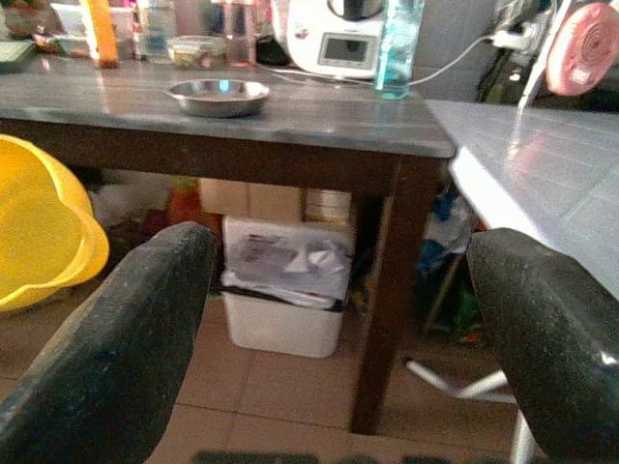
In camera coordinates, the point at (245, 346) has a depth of 1.112 meters.
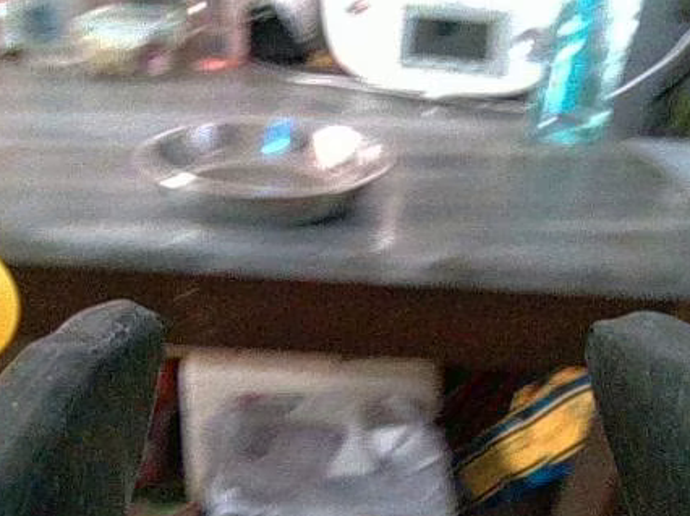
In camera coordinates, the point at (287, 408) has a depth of 0.930 meters.
